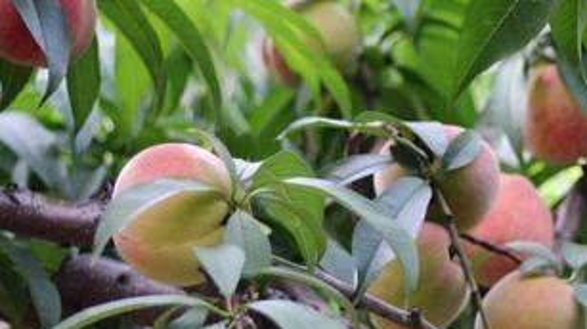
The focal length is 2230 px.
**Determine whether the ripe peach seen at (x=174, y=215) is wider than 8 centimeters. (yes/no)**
no

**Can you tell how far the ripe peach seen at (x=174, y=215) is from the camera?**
~107.7 centimeters

